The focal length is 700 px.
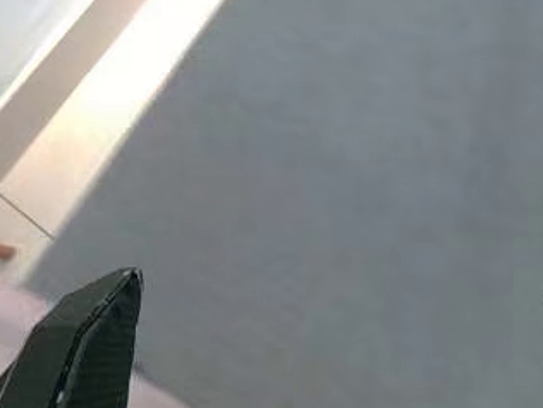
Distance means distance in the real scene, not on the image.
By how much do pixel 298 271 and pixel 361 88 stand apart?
0.464 ft

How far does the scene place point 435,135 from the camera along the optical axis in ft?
1.33

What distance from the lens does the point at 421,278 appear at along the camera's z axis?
35.6cm

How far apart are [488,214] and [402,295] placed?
0.201 ft

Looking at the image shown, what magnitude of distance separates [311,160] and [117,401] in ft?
1.21

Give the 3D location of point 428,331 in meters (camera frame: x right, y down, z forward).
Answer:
(0.078, 0.062, 0.336)

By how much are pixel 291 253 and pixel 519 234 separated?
0.454 feet

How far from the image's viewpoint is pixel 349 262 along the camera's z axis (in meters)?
0.39

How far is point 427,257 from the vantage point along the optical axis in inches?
14.22

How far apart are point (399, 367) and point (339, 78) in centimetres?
23.1

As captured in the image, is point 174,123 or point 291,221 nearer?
point 291,221

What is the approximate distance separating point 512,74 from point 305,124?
14.9cm

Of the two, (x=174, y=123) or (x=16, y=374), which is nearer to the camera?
(x=16, y=374)

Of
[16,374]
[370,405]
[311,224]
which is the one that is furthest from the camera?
[311,224]

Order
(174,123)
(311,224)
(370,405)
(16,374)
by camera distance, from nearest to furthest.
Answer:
1. (16,374)
2. (370,405)
3. (311,224)
4. (174,123)

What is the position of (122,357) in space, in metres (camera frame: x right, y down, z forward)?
(-0.021, 0.022, 0.099)

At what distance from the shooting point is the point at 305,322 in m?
0.38

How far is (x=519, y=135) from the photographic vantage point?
370 millimetres

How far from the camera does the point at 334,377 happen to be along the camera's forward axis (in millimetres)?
350

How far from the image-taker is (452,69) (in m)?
0.42

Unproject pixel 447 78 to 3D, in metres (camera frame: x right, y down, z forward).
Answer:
(0.110, -0.078, 0.424)

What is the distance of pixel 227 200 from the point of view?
48.2 cm

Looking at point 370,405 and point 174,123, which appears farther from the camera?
point 174,123
